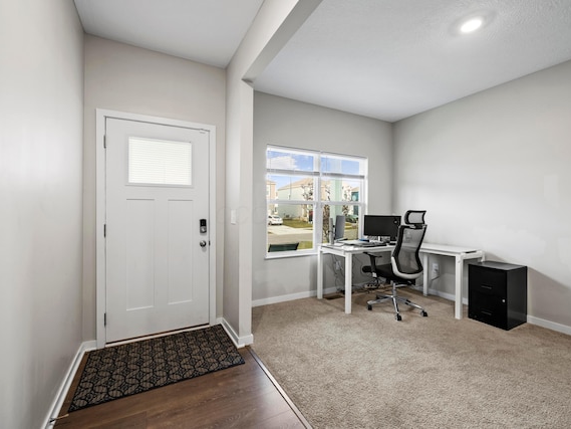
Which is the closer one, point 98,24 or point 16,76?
point 16,76

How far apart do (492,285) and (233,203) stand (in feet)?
9.59

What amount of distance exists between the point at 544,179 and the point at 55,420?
4.72m

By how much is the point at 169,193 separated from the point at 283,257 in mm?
1763

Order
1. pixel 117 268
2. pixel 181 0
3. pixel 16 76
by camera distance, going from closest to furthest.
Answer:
pixel 16 76, pixel 181 0, pixel 117 268

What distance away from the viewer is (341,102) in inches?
156

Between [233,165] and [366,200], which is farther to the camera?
[366,200]

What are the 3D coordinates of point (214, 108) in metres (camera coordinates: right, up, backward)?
(-0.76, 1.13, -2.88)

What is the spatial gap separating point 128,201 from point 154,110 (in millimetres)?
912

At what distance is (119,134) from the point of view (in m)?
2.49

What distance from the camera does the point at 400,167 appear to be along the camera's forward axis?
4680 millimetres

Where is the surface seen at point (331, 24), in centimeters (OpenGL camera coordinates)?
(39, 160, -231)

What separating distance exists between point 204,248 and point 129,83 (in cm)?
172

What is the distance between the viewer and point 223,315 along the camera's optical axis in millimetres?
2931

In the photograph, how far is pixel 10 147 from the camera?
43.7 inches

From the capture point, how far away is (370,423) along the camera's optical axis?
162cm

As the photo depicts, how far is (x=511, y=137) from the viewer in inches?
131

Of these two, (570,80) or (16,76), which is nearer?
(16,76)

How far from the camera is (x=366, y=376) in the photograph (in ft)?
6.79

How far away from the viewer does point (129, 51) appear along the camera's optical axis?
253 centimetres

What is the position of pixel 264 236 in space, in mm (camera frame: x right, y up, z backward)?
(-286, -295, -3633)

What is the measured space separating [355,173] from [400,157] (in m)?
0.86

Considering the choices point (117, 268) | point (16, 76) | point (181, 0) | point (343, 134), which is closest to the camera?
point (16, 76)
